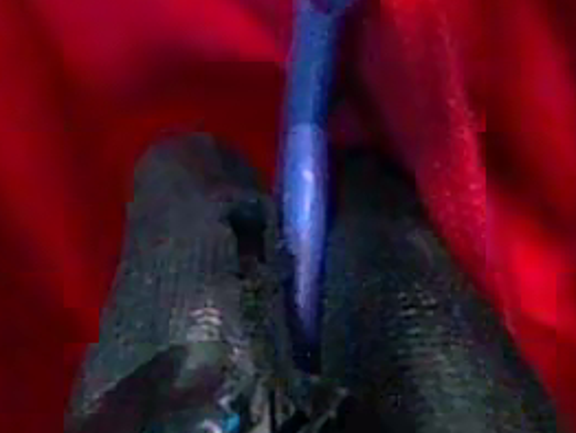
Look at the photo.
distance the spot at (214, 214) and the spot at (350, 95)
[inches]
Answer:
0.6 inches
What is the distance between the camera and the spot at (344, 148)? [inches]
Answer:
3.1 inches
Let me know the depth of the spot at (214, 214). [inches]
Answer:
2.9 inches
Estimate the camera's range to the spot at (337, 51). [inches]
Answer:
2.9 inches
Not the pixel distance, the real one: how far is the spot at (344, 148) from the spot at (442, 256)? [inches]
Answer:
0.5 inches
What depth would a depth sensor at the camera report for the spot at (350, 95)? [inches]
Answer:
3.0 inches
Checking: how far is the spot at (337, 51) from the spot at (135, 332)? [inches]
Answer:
1.1 inches
